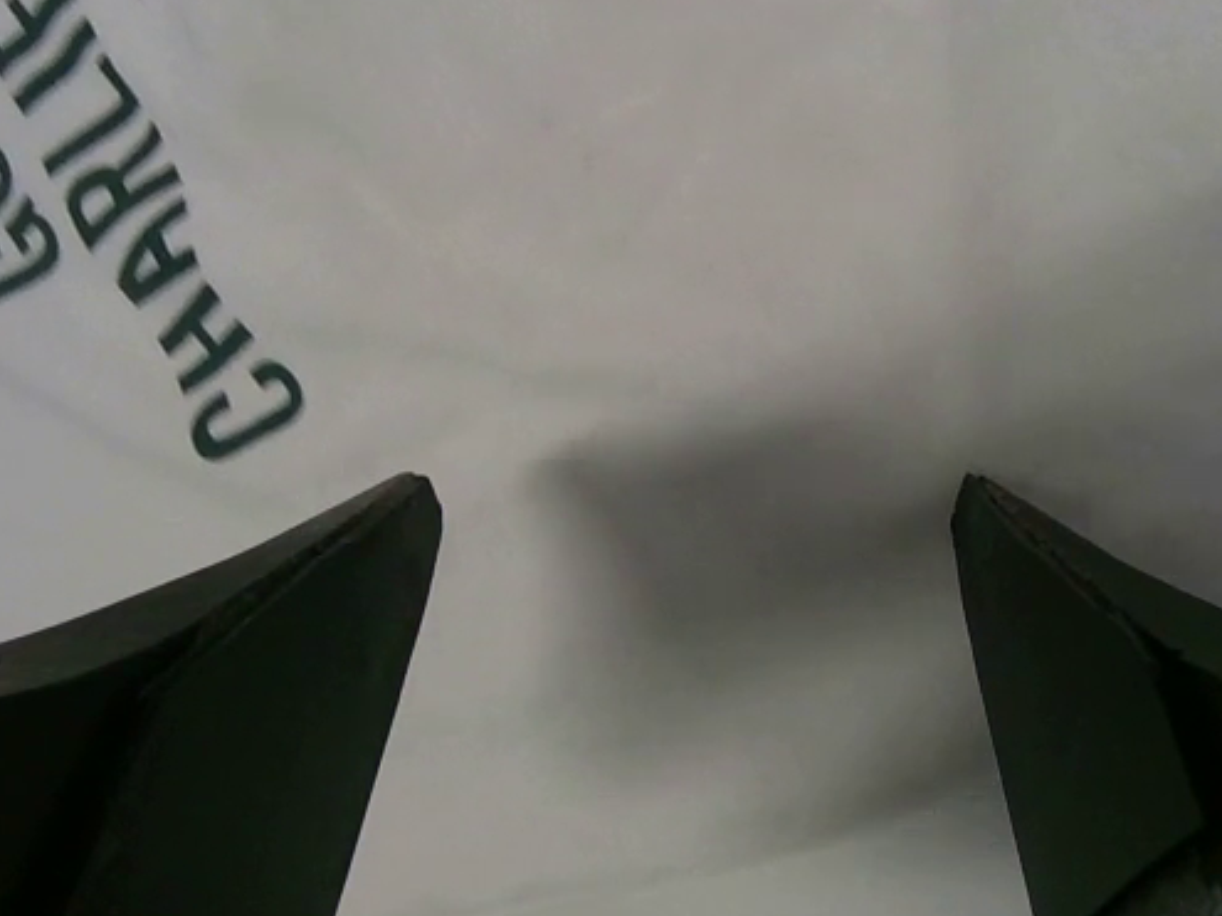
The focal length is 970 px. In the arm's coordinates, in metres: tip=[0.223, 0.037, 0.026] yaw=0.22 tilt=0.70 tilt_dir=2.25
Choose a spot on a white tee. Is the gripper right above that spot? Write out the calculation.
White tee: at (694, 176)
Spot straight below the gripper: (732, 469)
Gap right in the image ~ -0.007 m
Gap up in the image ~ 0.049 m
Image right, in the arm's axes = (cos(yaw), sin(yaw)) = (cos(0.22), sin(0.22)) = (0.976, 0.218)
Image up, in the arm's axes = (-sin(yaw), cos(yaw)) = (-0.218, 0.976)
Move = gap right * image right + gap up * image up = -0.007 * (0.976, 0.218) + 0.049 * (-0.218, 0.976) = (-0.018, 0.046) m
Goal = tip + move = (0.223, 0.037) + (-0.018, 0.046) = (0.205, 0.083) m
Distance to move = sqrt((-0.018)**2 + 0.046**2) = 0.049 m
Lined up (within 0.02 m)? 0.049 >= 0.02, so no
